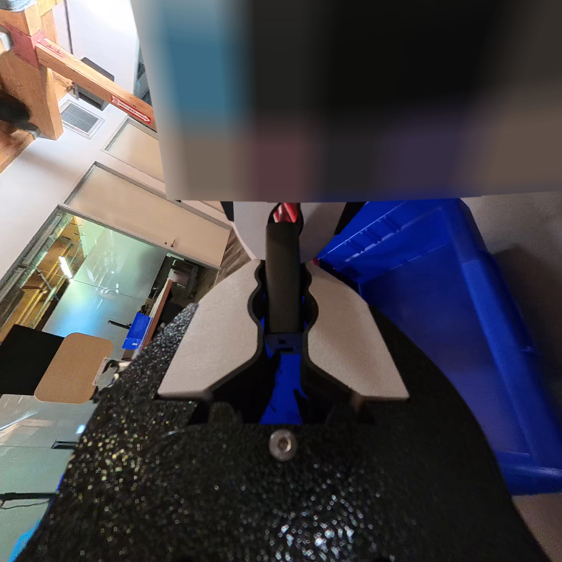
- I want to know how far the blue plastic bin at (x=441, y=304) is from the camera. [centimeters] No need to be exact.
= 24
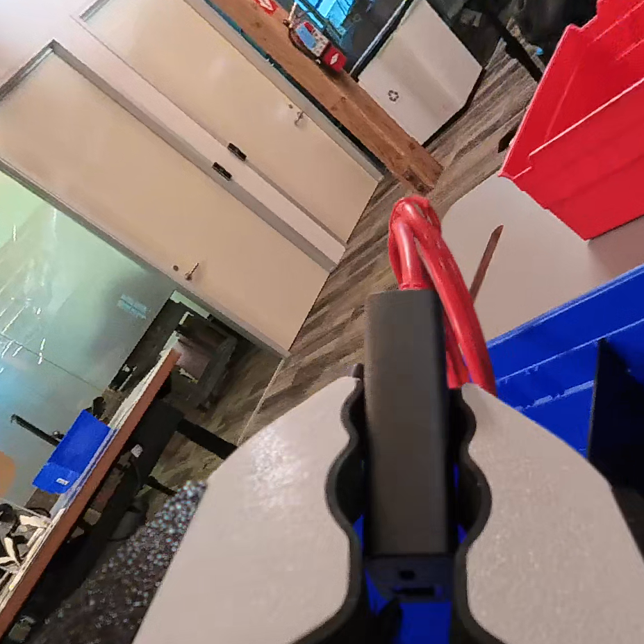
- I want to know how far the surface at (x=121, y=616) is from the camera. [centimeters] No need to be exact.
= 7
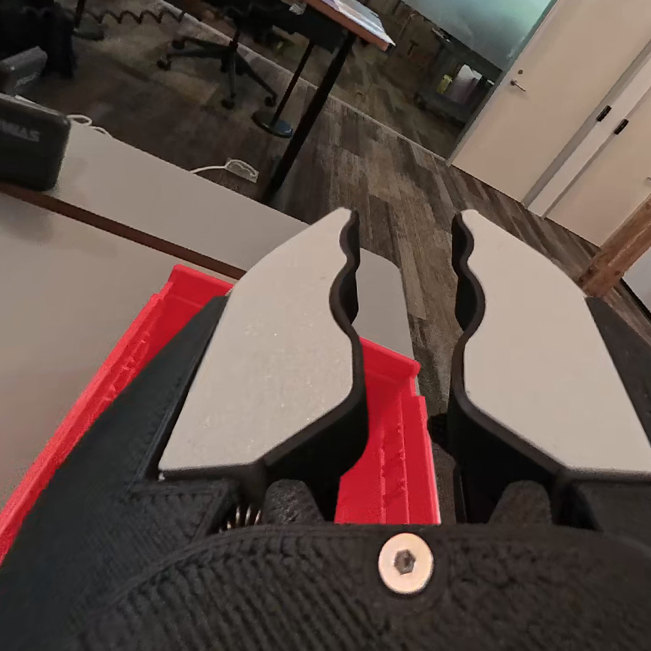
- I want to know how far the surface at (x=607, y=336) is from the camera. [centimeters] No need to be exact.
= 8
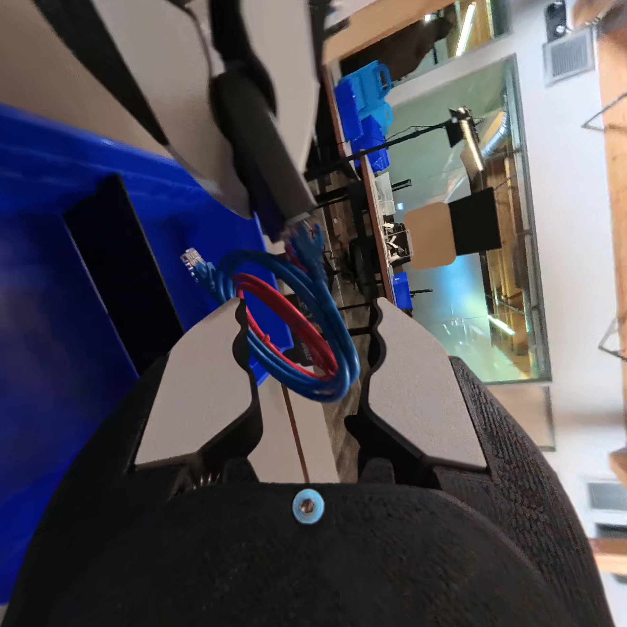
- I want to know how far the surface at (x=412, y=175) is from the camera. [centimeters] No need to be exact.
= 350
